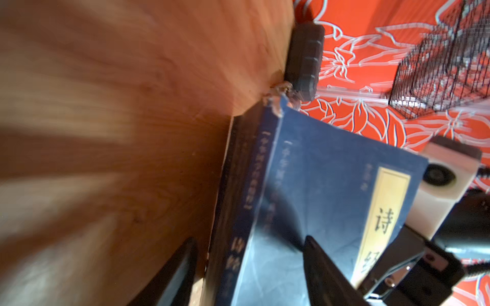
Does the blue book at column 339, row 172 lie left or right of the jaws? Right
How far does the camera sit from the blue book at column 339, row 172 in centimetres? ~9.3 cm
